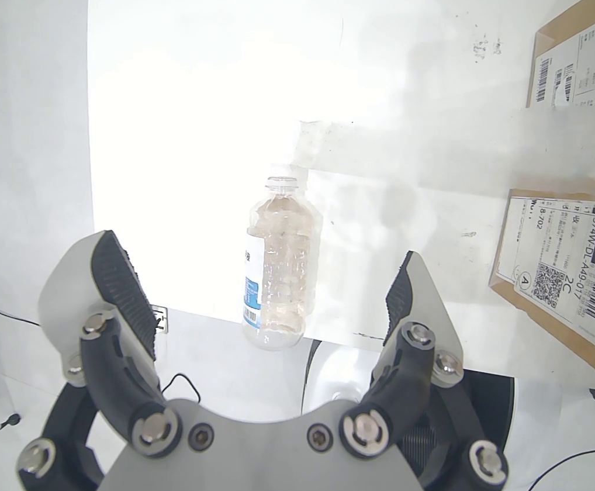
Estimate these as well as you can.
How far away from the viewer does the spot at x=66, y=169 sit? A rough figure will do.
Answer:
95 centimeters
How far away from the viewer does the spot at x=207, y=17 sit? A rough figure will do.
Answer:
26 centimeters
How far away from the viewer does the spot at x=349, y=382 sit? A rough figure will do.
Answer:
66 centimeters
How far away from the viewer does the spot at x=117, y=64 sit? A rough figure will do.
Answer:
28 centimeters
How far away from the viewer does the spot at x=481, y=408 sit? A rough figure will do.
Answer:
70 centimeters
